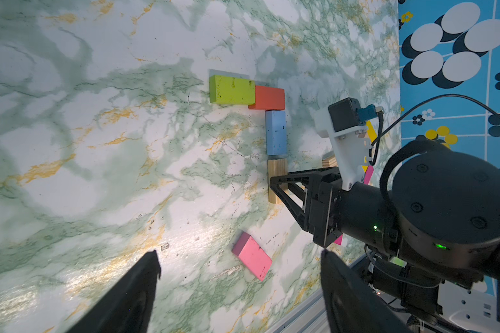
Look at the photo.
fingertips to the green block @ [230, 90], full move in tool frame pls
0.2 inches left, 0.8 inches up, 7.8 inches forward

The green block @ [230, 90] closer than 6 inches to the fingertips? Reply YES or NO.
NO

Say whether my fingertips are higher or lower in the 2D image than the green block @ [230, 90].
lower

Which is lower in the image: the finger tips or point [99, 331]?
point [99, 331]

